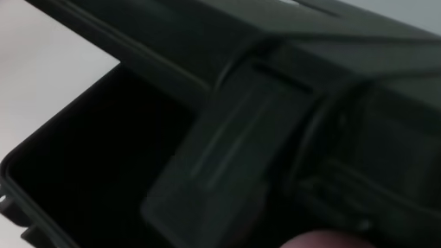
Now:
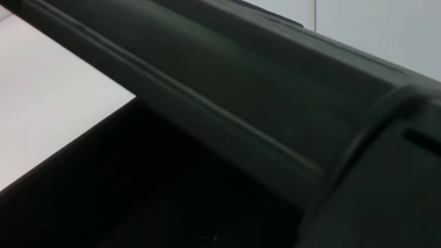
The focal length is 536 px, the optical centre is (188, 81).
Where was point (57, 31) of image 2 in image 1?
[46, 6]
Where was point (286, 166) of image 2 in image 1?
[196, 89]
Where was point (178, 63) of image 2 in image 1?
[131, 25]
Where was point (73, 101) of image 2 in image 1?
[86, 58]
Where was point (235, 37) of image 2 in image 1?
[168, 3]
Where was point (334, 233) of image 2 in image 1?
[207, 124]
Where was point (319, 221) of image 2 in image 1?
[200, 118]
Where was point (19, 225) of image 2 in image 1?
[46, 165]
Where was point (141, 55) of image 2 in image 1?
[106, 21]
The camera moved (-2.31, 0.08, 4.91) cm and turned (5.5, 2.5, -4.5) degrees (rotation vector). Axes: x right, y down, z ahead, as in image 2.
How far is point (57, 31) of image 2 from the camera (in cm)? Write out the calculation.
Match in image 1: (46, 6)
Lens distortion: small
Without the rotation = (46, 6) rotated by (-5.5, -2.5, 4.5) degrees = (27, 45)
Disparity in x = 27 − 57 = -30 px
Pixels from centre = 27 − 188 = -161 px
Depth = (focal length × move right − pixels from centre × move ahead) / disparity = (536 × (-2.31) − (-161) × 4.91) / (-30) = (-1238.16 − (-790.51)) / (-30) = -447.65 / (-30) = 14.9 cm
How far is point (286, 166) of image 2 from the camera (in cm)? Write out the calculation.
Match in image 1: (196, 89)
Lens distortion: small
Without the rotation = (196, 89) rotated by (-5.5, -2.5, 4.5) degrees = (170, 140)
Disparity in x = 170 − 286 = -116 px
Pixels from centre = 170 − 188 = -18 px
Depth = (focal length × move right − pixels from centre × move ahead) / disparity = (536 × (-2.31) − (-18) × 4.91) / (-116) = (-1238.16 − (-88.38)) / (-116) = -1149.78 / (-116) = 9.9 cm
